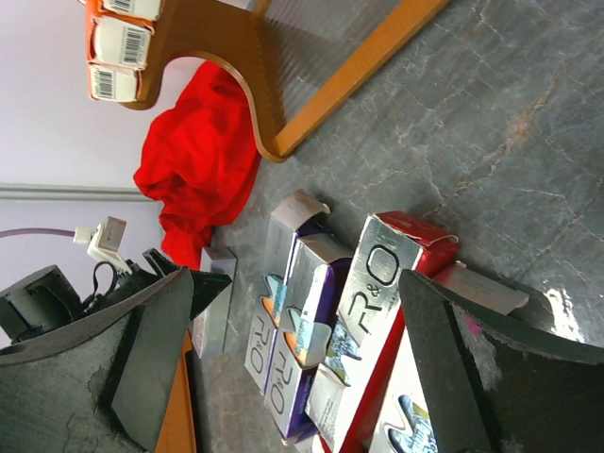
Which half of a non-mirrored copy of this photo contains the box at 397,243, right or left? right
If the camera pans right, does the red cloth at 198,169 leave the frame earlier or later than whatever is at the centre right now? earlier
